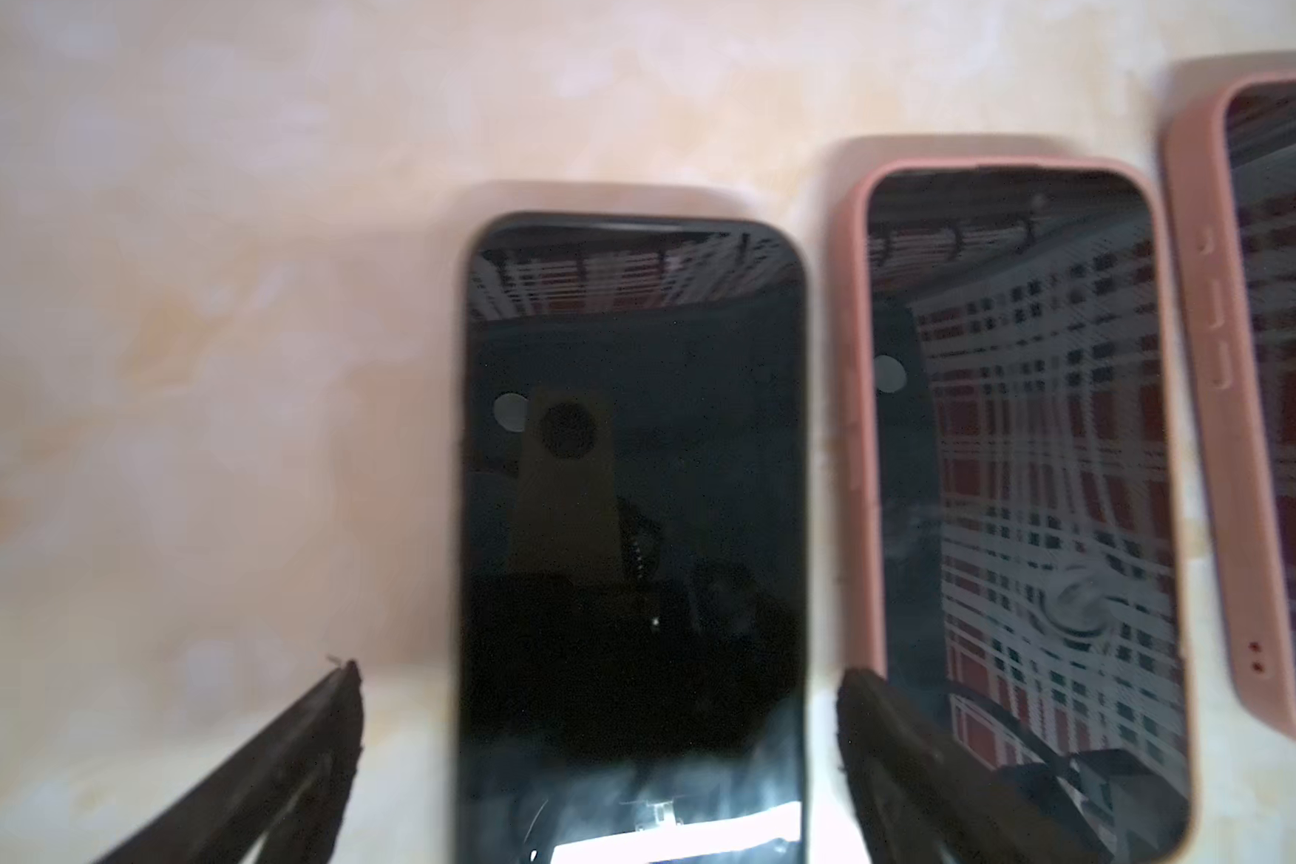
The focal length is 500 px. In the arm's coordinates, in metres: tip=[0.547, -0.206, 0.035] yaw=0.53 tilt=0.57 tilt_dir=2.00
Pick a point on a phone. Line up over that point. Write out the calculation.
Phone: pixel (630, 729)
Where the gripper would land: (592, 680)
Offset right in the image ≈ 0.008 m
Offset up in the image ≈ -0.010 m
Image right, in the arm's axes = (cos(yaw), sin(yaw)) = (cos(0.53), sin(0.53)) = (0.863, 0.506)
Image up, in the arm's axes = (-sin(yaw), cos(yaw)) = (-0.506, 0.863)
Move = offset right · image right + offset up · image up = 0.008 · (0.863, 0.506) + (-0.010) · (-0.506, 0.863) = (0.012, -0.005) m
Goal = tip + move = (0.547, -0.206) + (0.012, -0.005) = (0.559, -0.211) m
Distance to move = √(0.012² + (-0.005)²) = 0.013 m
Lined up already (within 0.02 m)? 0.013 < 0.02, so yes
